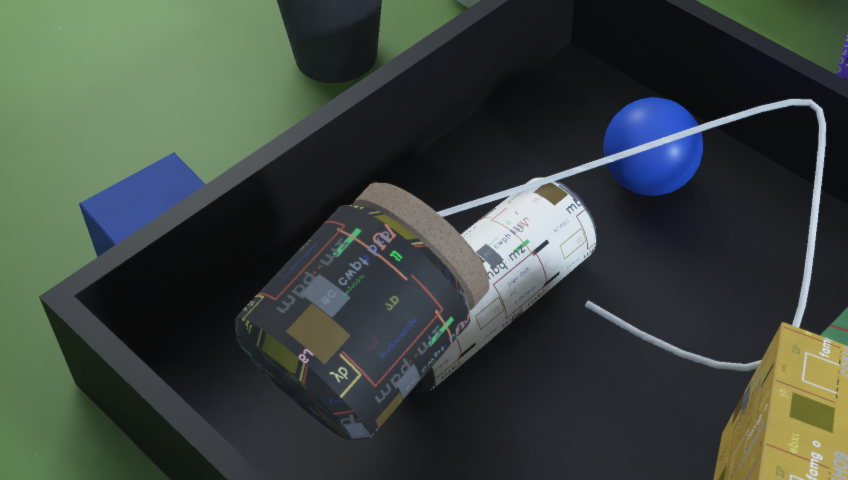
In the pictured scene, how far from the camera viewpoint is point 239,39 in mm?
851

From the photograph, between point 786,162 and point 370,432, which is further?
point 786,162

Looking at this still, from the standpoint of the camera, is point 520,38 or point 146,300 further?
point 520,38

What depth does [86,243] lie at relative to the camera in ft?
2.41

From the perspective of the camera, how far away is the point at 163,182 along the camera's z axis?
2.249 feet

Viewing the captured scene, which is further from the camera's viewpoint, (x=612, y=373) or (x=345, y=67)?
(x=345, y=67)

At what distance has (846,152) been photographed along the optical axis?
71.1 centimetres

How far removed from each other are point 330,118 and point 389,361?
0.19 metres

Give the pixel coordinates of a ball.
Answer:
(657, 161)

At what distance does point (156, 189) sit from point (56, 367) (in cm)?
11.0

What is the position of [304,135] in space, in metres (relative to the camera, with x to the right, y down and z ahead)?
(-0.065, -0.057, 0.681)

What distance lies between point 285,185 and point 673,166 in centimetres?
21.7

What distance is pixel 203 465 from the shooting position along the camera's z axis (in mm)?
561

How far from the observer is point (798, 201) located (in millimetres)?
736

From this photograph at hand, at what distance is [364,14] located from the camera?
0.78 m

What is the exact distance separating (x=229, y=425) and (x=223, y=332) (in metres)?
0.06

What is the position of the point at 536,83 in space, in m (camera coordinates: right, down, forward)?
(0.072, -0.101, 0.810)

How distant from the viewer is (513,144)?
77.4cm
